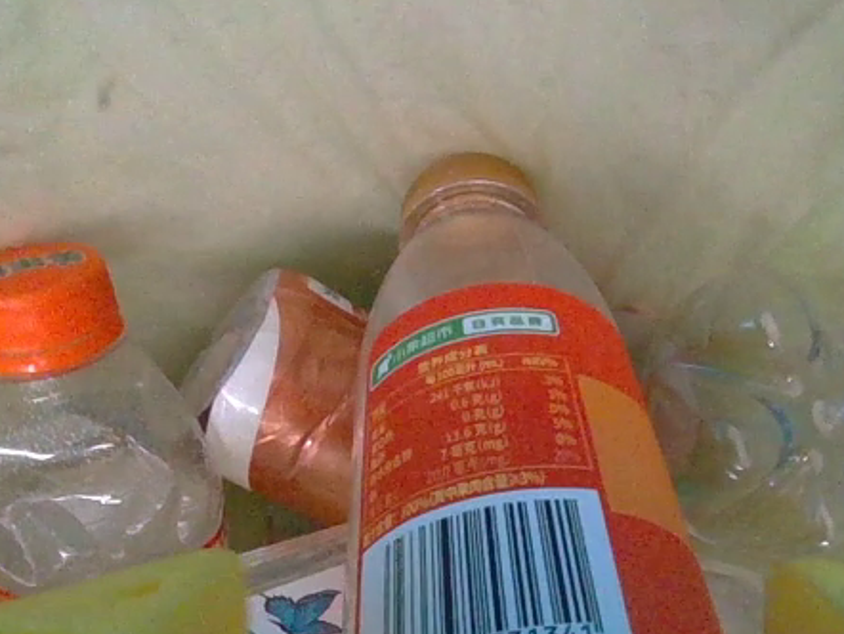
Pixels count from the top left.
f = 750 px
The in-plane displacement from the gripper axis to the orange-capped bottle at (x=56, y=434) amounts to 9.6 cm left and 2.1 cm down.
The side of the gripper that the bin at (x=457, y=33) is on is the left.
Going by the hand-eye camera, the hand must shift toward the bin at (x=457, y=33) up.
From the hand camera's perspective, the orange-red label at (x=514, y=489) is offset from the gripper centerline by 0.5 cm up.
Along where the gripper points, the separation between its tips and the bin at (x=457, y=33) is 10.0 cm.
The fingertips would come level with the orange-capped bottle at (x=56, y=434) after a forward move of 6.0 cm.
